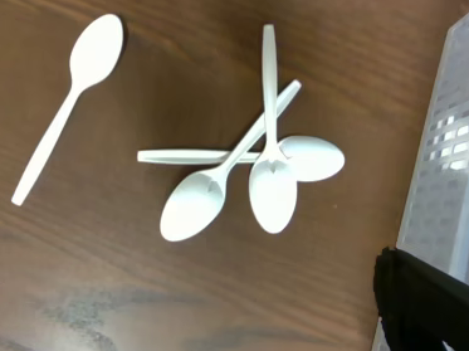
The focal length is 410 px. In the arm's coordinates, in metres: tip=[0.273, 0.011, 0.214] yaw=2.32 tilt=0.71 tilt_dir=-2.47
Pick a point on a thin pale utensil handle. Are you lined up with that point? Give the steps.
Thin pale utensil handle: at (255, 132)
Going straight down, the gripper lands at: (157, 242)
Error right in the image ≈ 0.078 m
Error up in the image ≈ 0.086 m
Image right, in the arm's axes = (cos(yaw), sin(yaw)) = (cos(2.32), sin(2.32)) = (-0.681, 0.732)
Image up, in the arm's axes = (-sin(yaw), cos(yaw)) = (-0.732, -0.681)
Move = error right × image right + error up × image up = 0.078 × (-0.681, 0.732) + 0.086 × (-0.732, -0.681) = (-0.116, -0.001) m
New position = tip + move = (0.273, 0.011) + (-0.116, -0.001) = (0.157, 0.010) m
Length of the move = √((-0.116)² + (-0.001)²) = 0.116 m
Lined up (within 0.02 m)? 0.116 ≥ 0.02, so no
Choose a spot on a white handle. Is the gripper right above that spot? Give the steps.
White handle: at (48, 140)
Going straight down, the gripper lands at: (157, 242)
Error right in the image ≈ -0.090 m
Error up in the image ≈ 0.078 m
Image right, in the arm's axes = (cos(yaw), sin(yaw)) = (cos(2.32), sin(2.32)) = (-0.681, 0.732)
Image up, in the arm's axes = (-sin(yaw), cos(yaw)) = (-0.732, -0.681)
Move = error right × image right + error up × image up = -0.090 × (-0.681, 0.732) + 0.078 × (-0.732, -0.681) = (0.004, -0.119) m
New position = tip + move = (0.273, 0.011) + (0.004, -0.119) = (0.277, -0.108) m
Length of the move = √(0.004² + (-0.119)²) = 0.119 m
Lined up (within 0.02 m)? 0.119 ≥ 0.02, so no
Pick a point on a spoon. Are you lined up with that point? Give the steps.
Spoon: at (98, 44)
Going straight down, the gripper lands at: (157, 242)
Error right in the image ≈ -0.052 m
Error up in the image ≈ 0.157 m
Image right, in the arm's axes = (cos(yaw), sin(yaw)) = (cos(2.32), sin(2.32)) = (-0.681, 0.732)
Image up, in the arm's axes = (-sin(yaw), cos(yaw)) = (-0.732, -0.681)
Move = error right × image right + error up × image up = -0.052 × (-0.681, 0.732) + 0.157 × (-0.732, -0.681) = (-0.080, -0.145) m
New position = tip + move = (0.273, 0.011) + (-0.080, -0.145) = (0.193, -0.134) m
Length of the move = √((-0.080)² + (-0.145)²) = 0.166 m
Lined up (within 0.02 m)? 0.166 ≥ 0.02, so no
